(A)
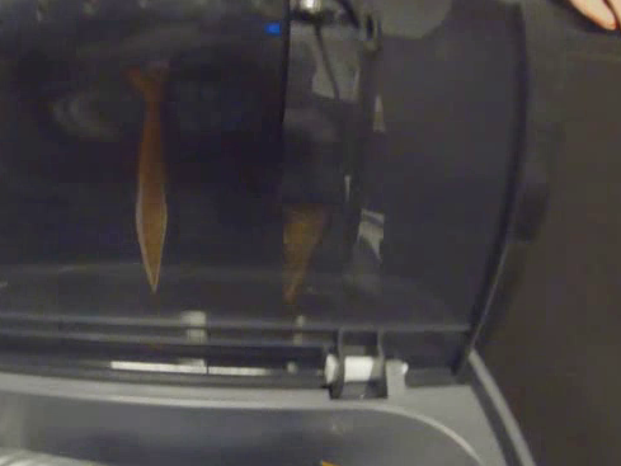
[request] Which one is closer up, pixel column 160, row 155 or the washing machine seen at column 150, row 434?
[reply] washing machine seen at column 150, row 434
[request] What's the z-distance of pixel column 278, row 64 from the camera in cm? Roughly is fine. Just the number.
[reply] 28
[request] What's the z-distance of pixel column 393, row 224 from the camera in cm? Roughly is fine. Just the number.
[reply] 31
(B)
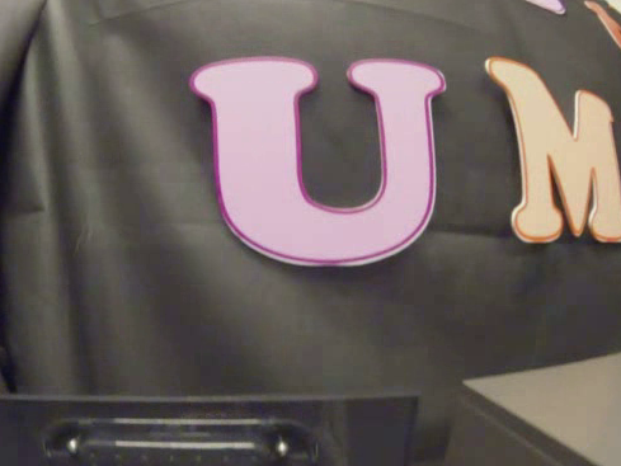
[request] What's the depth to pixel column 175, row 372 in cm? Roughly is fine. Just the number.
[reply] 42
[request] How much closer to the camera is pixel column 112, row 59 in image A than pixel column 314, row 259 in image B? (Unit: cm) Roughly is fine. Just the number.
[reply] 20
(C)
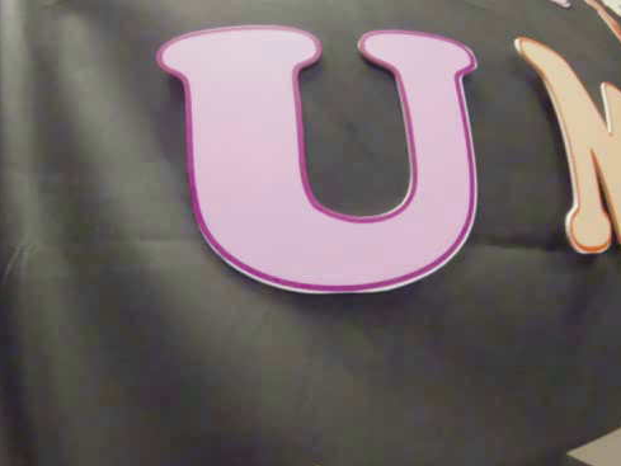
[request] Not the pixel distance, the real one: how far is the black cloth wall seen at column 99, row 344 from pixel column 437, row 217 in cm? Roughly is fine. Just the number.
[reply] 27
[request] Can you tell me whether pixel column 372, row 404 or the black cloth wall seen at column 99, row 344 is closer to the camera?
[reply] black cloth wall seen at column 99, row 344
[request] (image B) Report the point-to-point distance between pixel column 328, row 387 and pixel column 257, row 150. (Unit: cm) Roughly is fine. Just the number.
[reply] 32
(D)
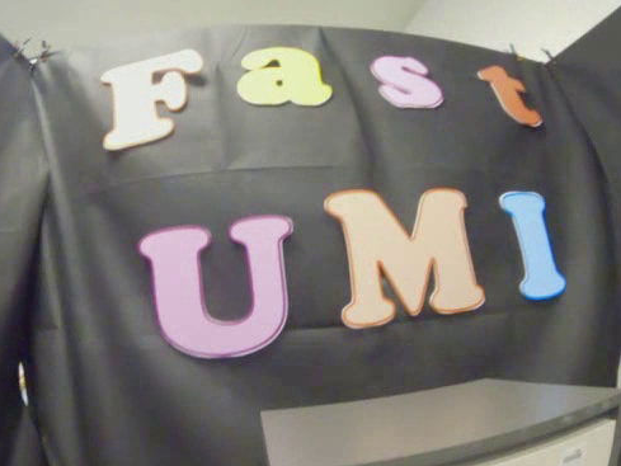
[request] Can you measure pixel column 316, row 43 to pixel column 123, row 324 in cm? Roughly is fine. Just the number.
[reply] 87
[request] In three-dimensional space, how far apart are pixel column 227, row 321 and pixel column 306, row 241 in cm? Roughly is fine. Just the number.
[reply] 20
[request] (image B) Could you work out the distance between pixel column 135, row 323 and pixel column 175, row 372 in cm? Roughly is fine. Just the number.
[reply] 8
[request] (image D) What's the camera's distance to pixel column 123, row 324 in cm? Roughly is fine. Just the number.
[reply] 59
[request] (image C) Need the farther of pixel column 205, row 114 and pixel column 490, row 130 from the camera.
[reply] pixel column 490, row 130
